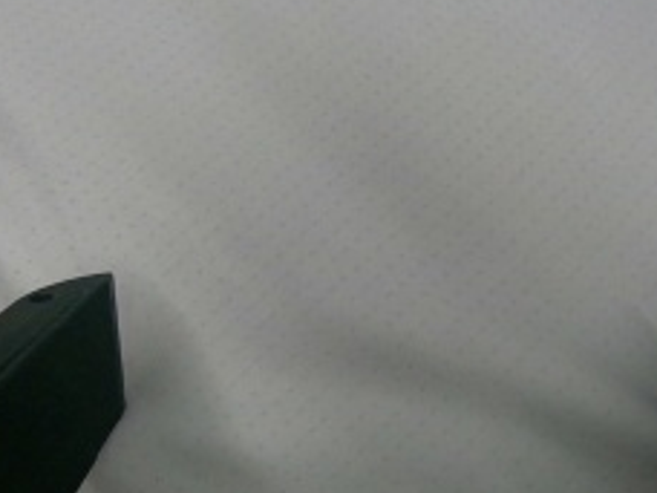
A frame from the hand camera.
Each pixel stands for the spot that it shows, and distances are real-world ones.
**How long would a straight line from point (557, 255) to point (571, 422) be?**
3.8cm.

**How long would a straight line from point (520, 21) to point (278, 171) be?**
7.6cm.

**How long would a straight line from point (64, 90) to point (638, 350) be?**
15.4cm.

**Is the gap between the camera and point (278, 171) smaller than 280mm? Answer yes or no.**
Yes.

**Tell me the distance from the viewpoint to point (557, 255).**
14.5cm.

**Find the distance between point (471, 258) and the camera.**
14.6cm.

